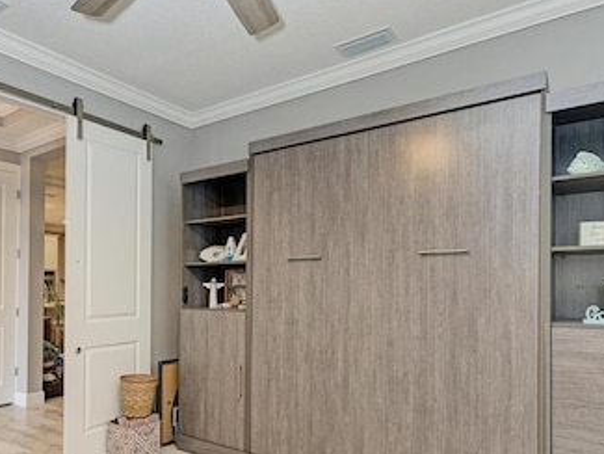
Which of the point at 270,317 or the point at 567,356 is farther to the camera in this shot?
the point at 270,317

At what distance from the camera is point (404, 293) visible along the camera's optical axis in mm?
2696

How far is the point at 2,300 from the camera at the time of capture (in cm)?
442

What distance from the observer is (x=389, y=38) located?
316 cm

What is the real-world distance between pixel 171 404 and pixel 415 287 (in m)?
2.15

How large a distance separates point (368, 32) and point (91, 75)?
1.90 metres

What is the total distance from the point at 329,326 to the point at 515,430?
1078mm

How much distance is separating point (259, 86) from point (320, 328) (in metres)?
1.95

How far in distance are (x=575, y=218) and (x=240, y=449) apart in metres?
2.44

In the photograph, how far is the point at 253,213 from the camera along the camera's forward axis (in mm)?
3305

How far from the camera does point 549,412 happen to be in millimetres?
2301

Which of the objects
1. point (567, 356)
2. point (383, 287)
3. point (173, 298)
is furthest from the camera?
point (173, 298)

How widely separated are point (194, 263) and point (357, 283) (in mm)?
1522

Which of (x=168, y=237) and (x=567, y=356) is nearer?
(x=567, y=356)

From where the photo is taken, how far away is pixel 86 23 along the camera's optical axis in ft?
9.03

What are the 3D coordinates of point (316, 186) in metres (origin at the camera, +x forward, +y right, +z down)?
(3.06, 0.06, -0.23)

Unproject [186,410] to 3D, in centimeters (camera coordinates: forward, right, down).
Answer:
(345, -91, 144)

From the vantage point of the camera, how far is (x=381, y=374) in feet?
8.84

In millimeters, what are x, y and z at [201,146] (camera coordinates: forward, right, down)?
(4302, -947, -713)

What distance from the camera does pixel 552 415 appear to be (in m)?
2.29

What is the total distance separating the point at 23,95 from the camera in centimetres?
288

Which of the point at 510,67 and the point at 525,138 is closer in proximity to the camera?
the point at 525,138

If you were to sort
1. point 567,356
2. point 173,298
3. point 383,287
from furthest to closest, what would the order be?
point 173,298, point 383,287, point 567,356
